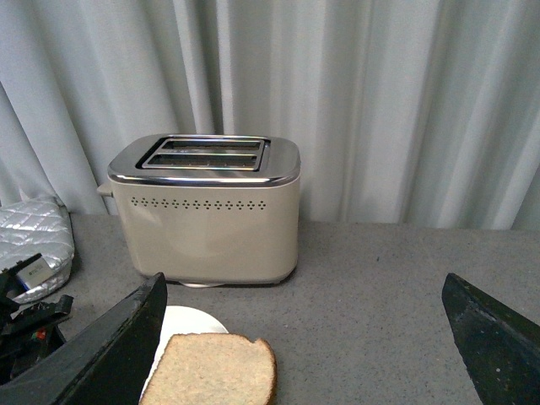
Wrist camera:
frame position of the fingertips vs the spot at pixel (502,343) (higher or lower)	higher
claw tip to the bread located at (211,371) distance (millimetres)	300
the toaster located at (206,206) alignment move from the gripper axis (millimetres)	left: 87, then down: 136
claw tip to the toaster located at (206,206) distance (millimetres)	324
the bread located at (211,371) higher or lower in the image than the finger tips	lower
